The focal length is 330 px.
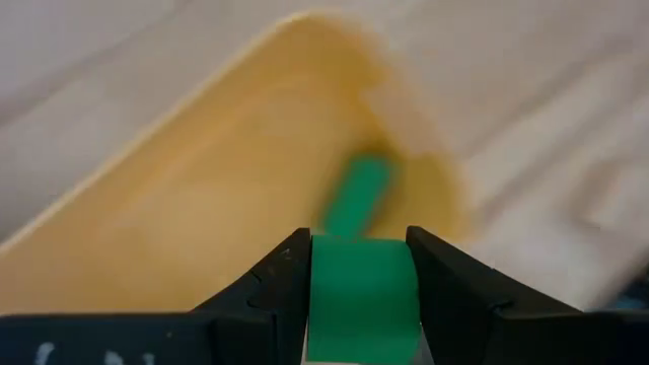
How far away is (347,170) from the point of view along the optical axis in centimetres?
23.6

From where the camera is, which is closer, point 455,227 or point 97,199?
point 97,199

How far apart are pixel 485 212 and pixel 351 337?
24.3 centimetres

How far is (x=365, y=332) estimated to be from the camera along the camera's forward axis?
77 mm

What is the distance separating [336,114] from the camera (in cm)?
22.7

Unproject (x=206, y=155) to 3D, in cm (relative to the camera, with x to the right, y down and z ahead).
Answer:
(-7.7, -1.9, 21.0)

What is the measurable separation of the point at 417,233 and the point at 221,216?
0.158 m

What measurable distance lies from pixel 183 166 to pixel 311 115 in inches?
3.53

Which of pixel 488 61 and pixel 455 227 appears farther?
pixel 455 227

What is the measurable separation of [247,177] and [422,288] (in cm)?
15.7

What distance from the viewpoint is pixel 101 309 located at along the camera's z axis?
8.31 inches

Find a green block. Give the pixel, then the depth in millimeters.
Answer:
[362, 292], 78 millimeters

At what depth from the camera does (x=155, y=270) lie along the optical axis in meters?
0.212

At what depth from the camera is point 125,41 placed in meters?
0.185

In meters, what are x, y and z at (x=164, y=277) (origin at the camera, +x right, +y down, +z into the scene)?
(-0.106, 0.060, 0.214)

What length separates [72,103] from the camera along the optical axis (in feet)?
0.605

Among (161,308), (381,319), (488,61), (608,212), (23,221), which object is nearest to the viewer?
(381,319)

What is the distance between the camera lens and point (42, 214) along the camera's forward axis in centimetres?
19.0
